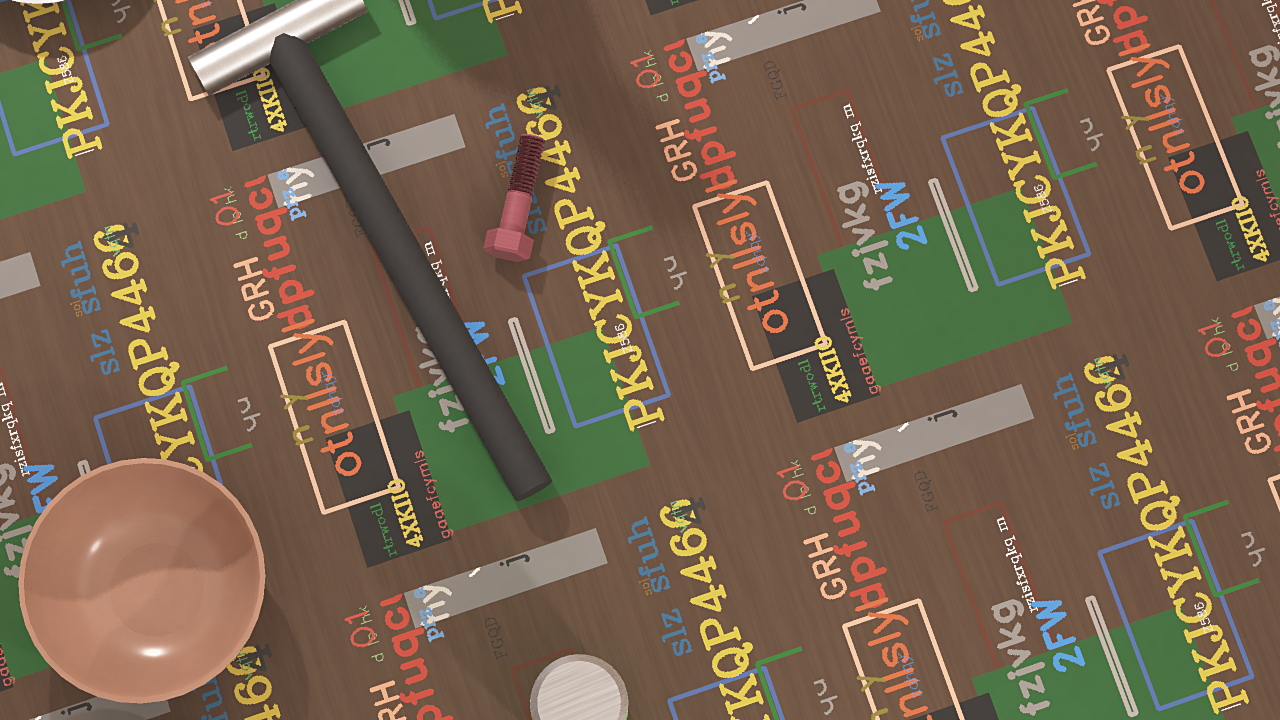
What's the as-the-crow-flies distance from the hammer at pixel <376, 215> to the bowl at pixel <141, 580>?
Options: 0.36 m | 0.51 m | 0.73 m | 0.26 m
0.26 m

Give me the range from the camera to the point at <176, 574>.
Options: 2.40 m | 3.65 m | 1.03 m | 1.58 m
1.58 m

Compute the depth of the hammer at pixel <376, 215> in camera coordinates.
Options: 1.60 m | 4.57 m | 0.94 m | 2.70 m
1.60 m

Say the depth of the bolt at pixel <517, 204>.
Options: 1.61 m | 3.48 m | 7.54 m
1.61 m

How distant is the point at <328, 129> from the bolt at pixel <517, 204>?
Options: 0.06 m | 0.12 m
0.12 m

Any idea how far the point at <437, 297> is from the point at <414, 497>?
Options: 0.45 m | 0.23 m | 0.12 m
0.12 m

